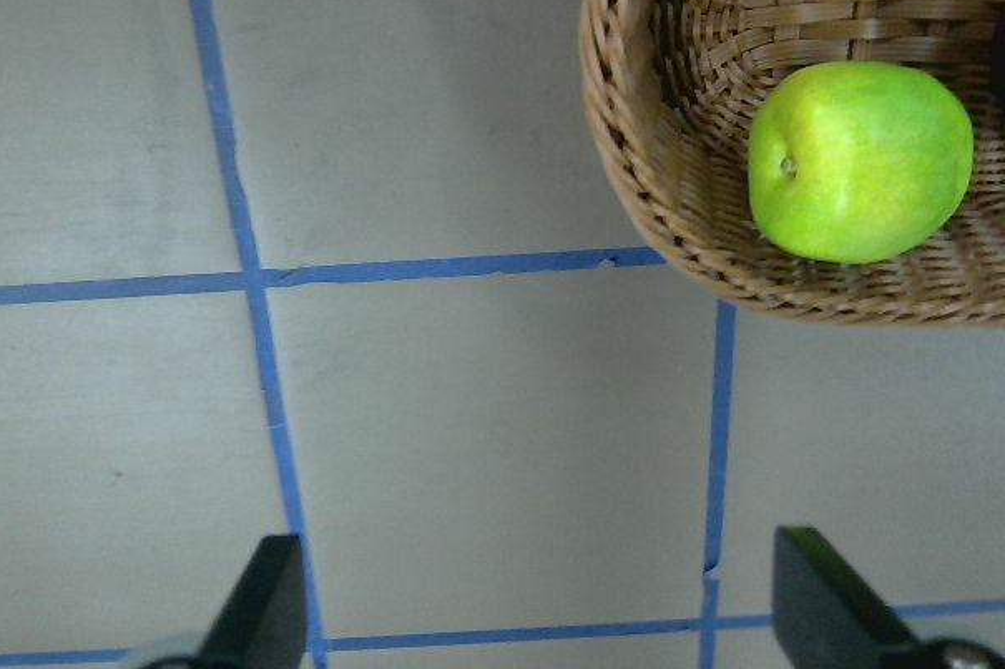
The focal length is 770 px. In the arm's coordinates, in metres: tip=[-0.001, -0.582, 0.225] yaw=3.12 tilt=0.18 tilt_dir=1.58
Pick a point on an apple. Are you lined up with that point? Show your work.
Apple: pixel (859, 158)
Where the gripper would land: (500, 261)
Gap right in the image ≈ 0.133 m
Gap up in the image ≈ 0.057 m
Image right, in the arm's axes = (cos(yaw), sin(yaw)) = (cos(3.12), sin(3.12)) = (-1.000, 0.022)
Image up, in the arm's axes = (-sin(yaw), cos(yaw)) = (-0.022, -1.000)
Move = gap right · image right + gap up · image up = 0.133 · (-1.000, 0.022) + 0.057 · (-0.022, -1.000) = (-0.134, -0.054) m
New position = tip + move = (-0.001, -0.582) + (-0.134, -0.054) = (-0.135, -0.636) m
Distance to move = √((-0.134)² + (-0.054)²) = 0.144 m
Lined up (within 0.02 m)? 0.144 ≥ 0.02, so no
